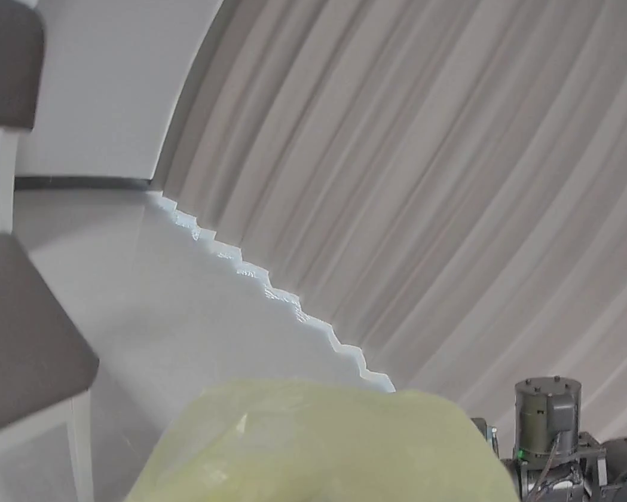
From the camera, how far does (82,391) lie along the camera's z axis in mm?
249

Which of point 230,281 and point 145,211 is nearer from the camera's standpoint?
point 230,281

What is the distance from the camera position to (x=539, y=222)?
1.027 meters

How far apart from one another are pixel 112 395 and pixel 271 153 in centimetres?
130.9

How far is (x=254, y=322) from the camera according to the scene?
4.173 ft

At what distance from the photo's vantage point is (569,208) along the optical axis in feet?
3.220

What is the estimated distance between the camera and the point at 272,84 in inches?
61.30

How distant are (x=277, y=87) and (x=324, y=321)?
1208 mm

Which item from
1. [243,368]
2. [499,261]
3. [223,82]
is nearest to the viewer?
[243,368]

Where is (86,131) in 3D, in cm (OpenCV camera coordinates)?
(-121.5, -73.0, 147.1)

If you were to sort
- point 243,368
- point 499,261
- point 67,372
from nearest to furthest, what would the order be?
point 67,372 < point 243,368 < point 499,261

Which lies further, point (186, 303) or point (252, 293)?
point (252, 293)

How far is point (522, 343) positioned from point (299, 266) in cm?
104.6

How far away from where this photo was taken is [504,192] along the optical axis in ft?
3.544

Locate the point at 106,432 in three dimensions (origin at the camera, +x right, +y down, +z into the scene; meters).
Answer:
(-0.493, 0.400, 0.546)

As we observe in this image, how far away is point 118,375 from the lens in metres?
0.709

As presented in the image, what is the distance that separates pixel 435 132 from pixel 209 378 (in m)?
1.263

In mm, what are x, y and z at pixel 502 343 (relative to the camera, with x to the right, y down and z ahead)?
(751, 325, 1077)

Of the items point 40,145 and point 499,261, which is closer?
point 499,261

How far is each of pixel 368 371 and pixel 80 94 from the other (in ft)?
6.633

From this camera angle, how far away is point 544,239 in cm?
102.6

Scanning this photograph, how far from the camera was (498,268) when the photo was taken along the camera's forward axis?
1.107 meters

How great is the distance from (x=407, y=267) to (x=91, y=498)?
130.3 centimetres
